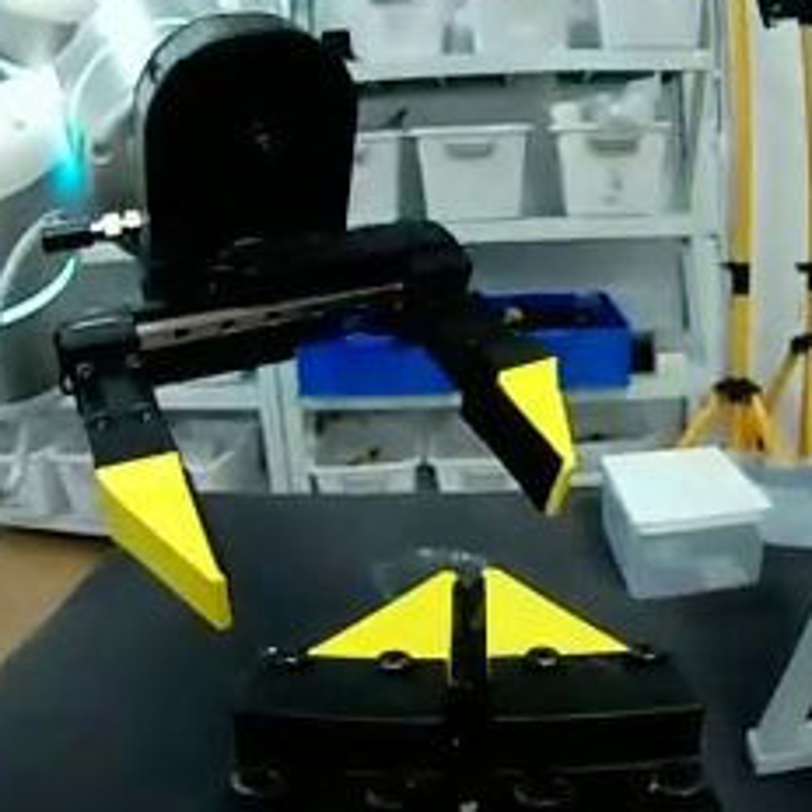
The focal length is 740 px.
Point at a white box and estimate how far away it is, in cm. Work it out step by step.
Location: (477, 162)
Edges: (421, 171), (523, 171)
Apparent span = 523 - 421 = 102 px
Real span ~ 25.1 cm
Distance = focal length * real span / apparent span = 740 * 25.1 / 102 = 182.1 cm
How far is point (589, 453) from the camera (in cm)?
212.0
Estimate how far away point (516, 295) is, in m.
2.373
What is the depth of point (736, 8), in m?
1.599
